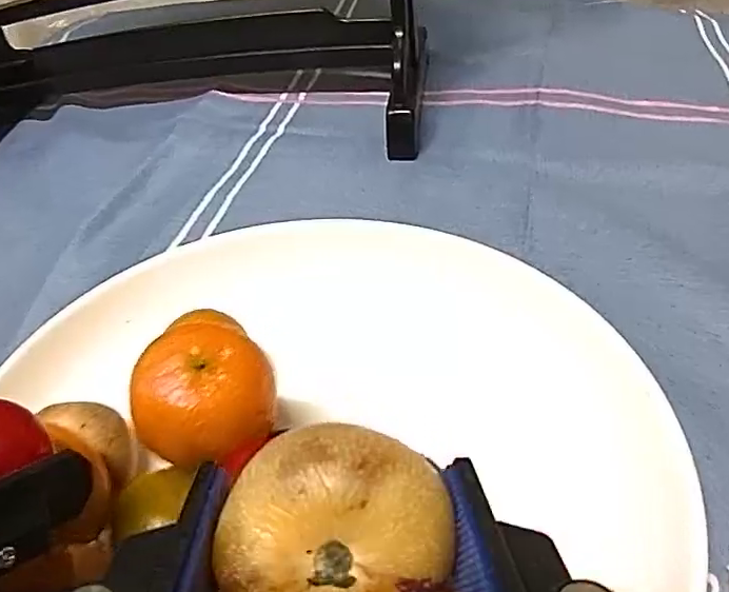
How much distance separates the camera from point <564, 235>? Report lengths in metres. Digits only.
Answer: 0.288
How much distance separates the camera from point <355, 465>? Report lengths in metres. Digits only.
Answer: 0.101
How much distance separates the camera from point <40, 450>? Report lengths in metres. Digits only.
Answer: 0.141
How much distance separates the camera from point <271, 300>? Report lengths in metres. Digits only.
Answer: 0.263
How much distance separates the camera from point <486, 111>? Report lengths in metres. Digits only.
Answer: 0.379
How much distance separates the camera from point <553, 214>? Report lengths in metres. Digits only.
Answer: 0.300
